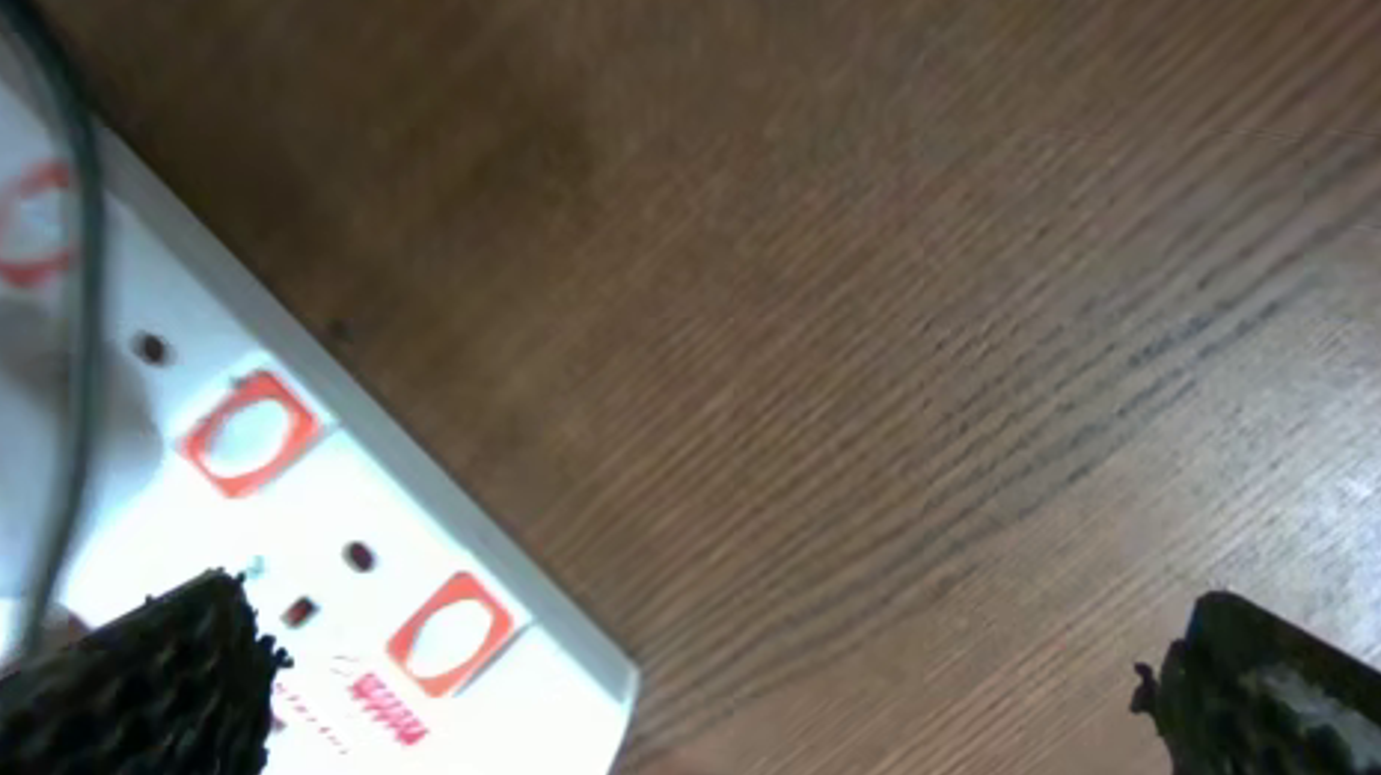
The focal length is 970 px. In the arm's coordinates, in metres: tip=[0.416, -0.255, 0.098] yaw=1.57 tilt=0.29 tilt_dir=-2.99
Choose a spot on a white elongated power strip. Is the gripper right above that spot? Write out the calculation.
White elongated power strip: pixel (452, 699)
Spot straight below the gripper: (750, 375)
Error right in the picture ≈ -0.058 m
Error up in the picture ≈ -0.060 m
Picture right, in the arm's axes = (cos(yaw), sin(yaw)) = (cos(1.57), sin(1.57)) = (0.001, 1.000)
Picture up, in the arm's axes = (-sin(yaw), cos(yaw)) = (-1.000, 0.001)
Move = error right × picture right + error up × picture up = -0.058 × (0.001, 1.000) + (-0.060) × (-1.000, 0.001) = (0.060, -0.058) m
Target = tip + move = (0.416, -0.255) + (0.060, -0.058) = (0.476, -0.313) m
Distance to move = √(0.060² + (-0.058)²) = 0.083 m
Lined up (within 0.02 m)? 0.083 ≥ 0.02, so no
